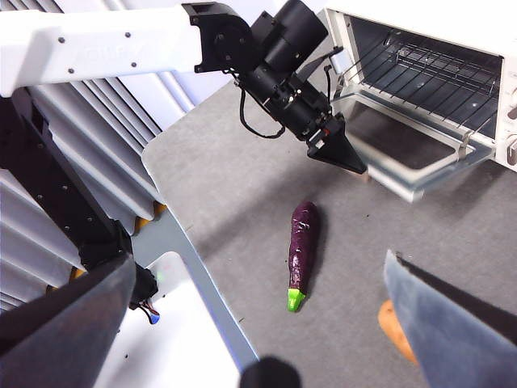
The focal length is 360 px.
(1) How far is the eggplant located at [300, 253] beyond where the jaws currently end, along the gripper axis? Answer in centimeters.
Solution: 35 centimeters
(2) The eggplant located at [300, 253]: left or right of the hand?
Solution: right
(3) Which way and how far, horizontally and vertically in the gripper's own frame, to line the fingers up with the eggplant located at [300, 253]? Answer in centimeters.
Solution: right 5 centimeters and down 20 centimeters
